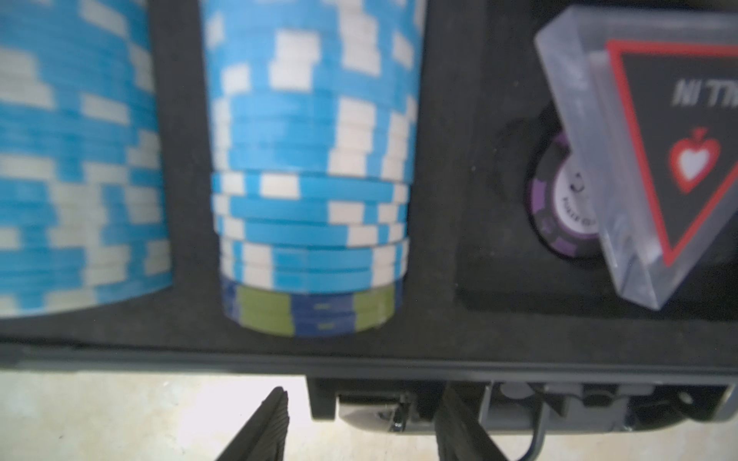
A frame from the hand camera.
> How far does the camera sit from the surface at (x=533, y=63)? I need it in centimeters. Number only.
7.0
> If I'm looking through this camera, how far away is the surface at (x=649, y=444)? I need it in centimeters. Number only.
14.3
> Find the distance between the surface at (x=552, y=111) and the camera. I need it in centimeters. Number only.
7.3
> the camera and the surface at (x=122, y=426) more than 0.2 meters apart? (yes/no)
No
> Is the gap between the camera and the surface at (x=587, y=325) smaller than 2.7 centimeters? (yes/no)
No
